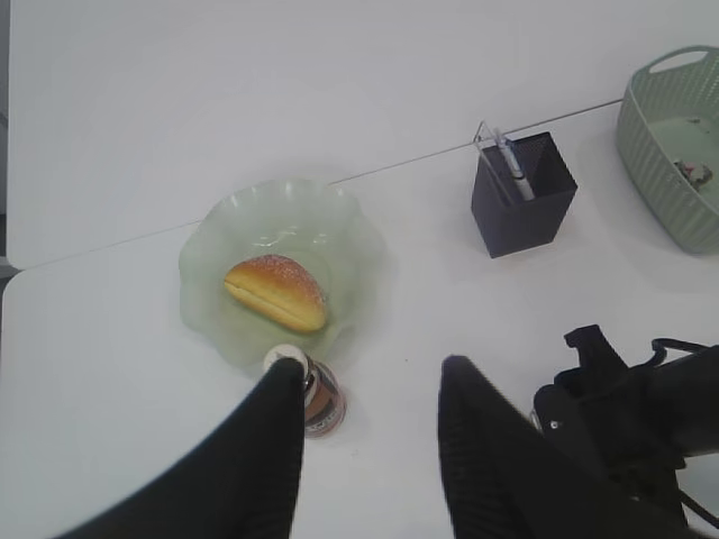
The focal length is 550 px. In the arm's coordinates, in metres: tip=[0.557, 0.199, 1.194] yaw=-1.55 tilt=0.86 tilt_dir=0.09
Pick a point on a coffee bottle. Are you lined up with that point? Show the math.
Coffee bottle: pixel (322, 405)
Spot straight below the gripper: (400, 510)
Error right in the image ≈ -0.061 m
Error up in the image ≈ 0.073 m
Image right, in the arm's axes = (cos(yaw), sin(yaw)) = (cos(-1.55), sin(-1.55)) = (0.021, -1.000)
Image up, in the arm's axes = (-sin(yaw), cos(yaw)) = (1.000, 0.021)
Move = error right × image right + error up × image up = -0.061 × (0.021, -1.000) + 0.073 × (1.000, 0.021) = (0.072, 0.063) m
Target = tip + move = (0.557, 0.199) + (0.072, 0.063) = (0.629, 0.262) m
Length of the move = √(0.072² + 0.063²) = 0.096 m
Lined up (within 0.02 m)? 0.096 ≥ 0.02, so no
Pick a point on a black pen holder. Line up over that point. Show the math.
Black pen holder: pixel (527, 207)
Spot straight below the gripper: (400, 510)
Error right in the image ≈ 0.127 m
Error up in the image ≈ 0.254 m
Image right, in the arm's axes = (cos(yaw), sin(yaw)) = (cos(-1.55), sin(-1.55)) = (0.021, -1.000)
Image up, in the arm's axes = (-sin(yaw), cos(yaw)) = (1.000, 0.021)
Move = error right × image right + error up × image up = 0.127 × (0.021, -1.000) + 0.254 × (1.000, 0.021) = (0.257, -0.122) m
Target = tip + move = (0.557, 0.199) + (0.257, -0.122) = (0.814, 0.077) m
Length of the move = √(0.257² + (-0.122)²) = 0.284 m
Lined up before moving (within 0.02 m)? 0.284 ≥ 0.02, so no
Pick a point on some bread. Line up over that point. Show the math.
Bread: pixel (275, 292)
Spot straight below the gripper: (400, 510)
Error right in the image ≈ -0.118 m
Error up in the image ≈ 0.191 m
Image right, in the arm's axes = (cos(yaw), sin(yaw)) = (cos(-1.55), sin(-1.55)) = (0.021, -1.000)
Image up, in the arm's axes = (-sin(yaw), cos(yaw)) = (1.000, 0.021)
Move = error right × image right + error up × image up = -0.118 × (0.021, -1.000) + 0.191 × (1.000, 0.021) = (0.189, 0.122) m
Target = tip + move = (0.557, 0.199) + (0.189, 0.122) = (0.746, 0.321) m
Length of the move = √(0.189² + 0.122²) = 0.225 m
Lined up before moving (within 0.02 m)? 0.225 ≥ 0.02, so no
